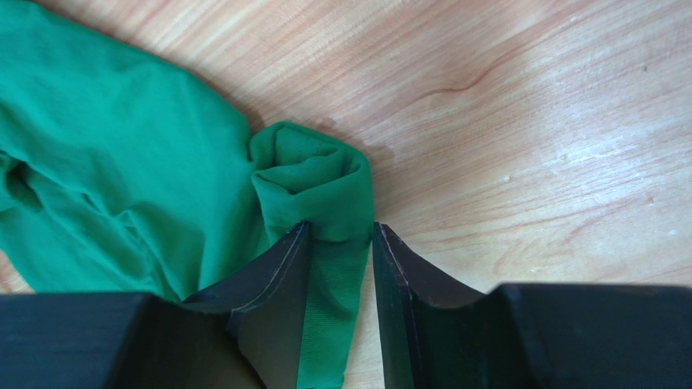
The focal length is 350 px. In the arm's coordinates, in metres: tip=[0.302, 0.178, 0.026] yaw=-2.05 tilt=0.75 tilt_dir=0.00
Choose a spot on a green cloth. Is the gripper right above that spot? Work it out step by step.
Green cloth: pixel (150, 198)
Where the gripper would land: (342, 231)
Gap right in the picture: about -0.124 m
Gap up in the picture: about 0.003 m
Picture right, in the arm's axes = (cos(yaw), sin(yaw)) = (cos(-2.05), sin(-2.05)) = (-0.461, -0.887)
Picture up, in the arm's axes = (-sin(yaw), cos(yaw)) = (0.887, -0.461)
Move = gap right * picture right + gap up * picture up = -0.124 * (-0.461, -0.887) + 0.003 * (0.887, -0.461) = (0.060, 0.109) m
Target = tip + move = (0.302, 0.178) + (0.060, 0.109) = (0.362, 0.287) m
Distance to move = sqrt(0.060^2 + 0.109^2) = 0.124 m
Lined up (within 0.02 m)? 0.124 >= 0.02, so no
